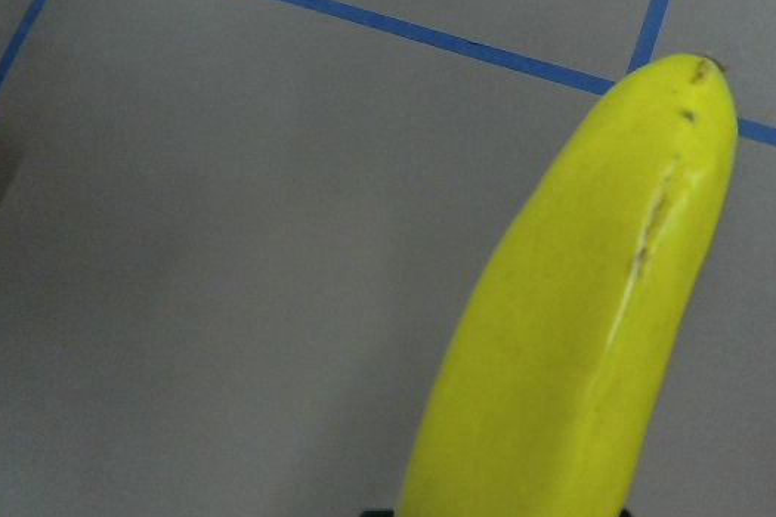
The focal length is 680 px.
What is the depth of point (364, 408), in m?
0.373
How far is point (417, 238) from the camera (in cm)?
38.9
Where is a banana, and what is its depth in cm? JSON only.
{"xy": [531, 433], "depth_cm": 12.6}
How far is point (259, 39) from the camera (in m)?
0.439
